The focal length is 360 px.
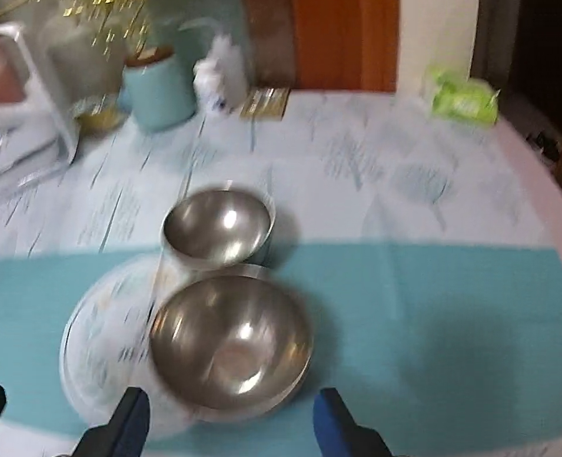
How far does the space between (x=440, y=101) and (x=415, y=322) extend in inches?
17.34

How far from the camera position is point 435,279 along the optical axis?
0.343 metres

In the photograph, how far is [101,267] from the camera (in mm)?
377

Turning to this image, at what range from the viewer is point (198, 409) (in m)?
0.206

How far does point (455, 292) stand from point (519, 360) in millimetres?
97

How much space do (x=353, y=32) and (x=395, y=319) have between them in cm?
51.7

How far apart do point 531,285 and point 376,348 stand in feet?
0.688

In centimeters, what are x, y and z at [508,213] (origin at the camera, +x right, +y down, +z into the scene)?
(30.1, -3.5, 40.9)

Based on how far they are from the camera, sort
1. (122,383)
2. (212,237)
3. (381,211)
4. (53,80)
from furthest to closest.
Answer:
(53,80), (381,211), (212,237), (122,383)

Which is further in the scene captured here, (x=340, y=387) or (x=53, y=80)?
(x=53, y=80)

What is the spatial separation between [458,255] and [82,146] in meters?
0.633

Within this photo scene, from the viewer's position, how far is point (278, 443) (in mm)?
241

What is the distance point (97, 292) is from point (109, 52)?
54.1 cm

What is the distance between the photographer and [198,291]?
271 millimetres

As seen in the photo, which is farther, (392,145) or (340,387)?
(392,145)

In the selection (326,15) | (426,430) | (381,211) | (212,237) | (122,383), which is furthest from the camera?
(326,15)

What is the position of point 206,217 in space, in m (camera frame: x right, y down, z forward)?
(-0.075, -0.013, 0.364)

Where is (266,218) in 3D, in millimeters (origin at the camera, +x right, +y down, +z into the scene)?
(-13, -10, 335)

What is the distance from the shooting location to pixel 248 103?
61.5 cm

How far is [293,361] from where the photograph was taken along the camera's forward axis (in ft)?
0.756

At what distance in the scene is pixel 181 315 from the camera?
26.3 centimetres

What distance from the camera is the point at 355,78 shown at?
2.114 feet

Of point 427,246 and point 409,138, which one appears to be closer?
point 427,246
